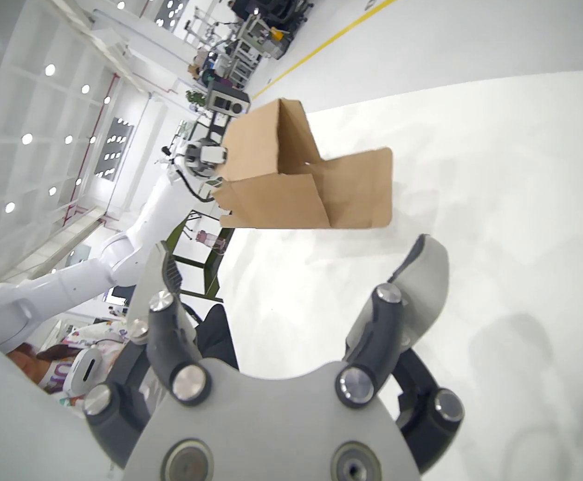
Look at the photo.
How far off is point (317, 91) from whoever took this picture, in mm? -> 1888 millimeters, roughly.
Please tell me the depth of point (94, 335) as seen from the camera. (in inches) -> 33.0 inches.
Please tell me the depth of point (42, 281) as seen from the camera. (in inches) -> 16.9 inches, roughly.
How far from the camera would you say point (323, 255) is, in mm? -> That's 369 millimeters.
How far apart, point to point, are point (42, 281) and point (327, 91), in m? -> Somewhere around 2.057 meters.
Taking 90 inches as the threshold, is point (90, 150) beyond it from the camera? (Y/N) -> Y.
